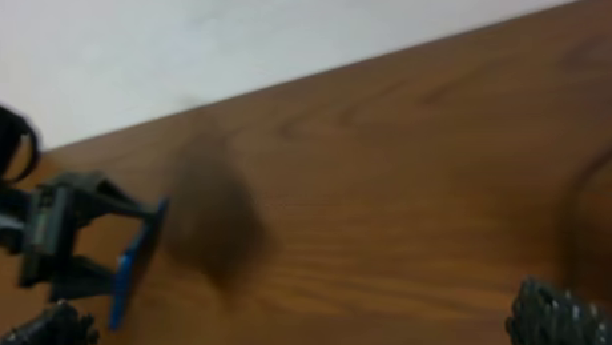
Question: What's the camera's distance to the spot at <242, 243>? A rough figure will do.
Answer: 49 cm.

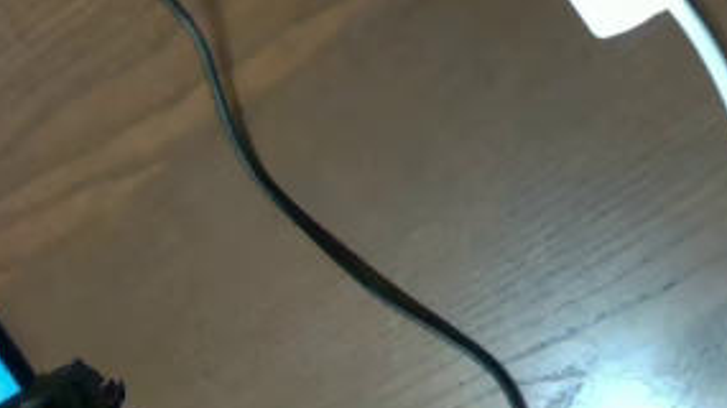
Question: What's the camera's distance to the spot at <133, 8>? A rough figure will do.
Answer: 39 cm.

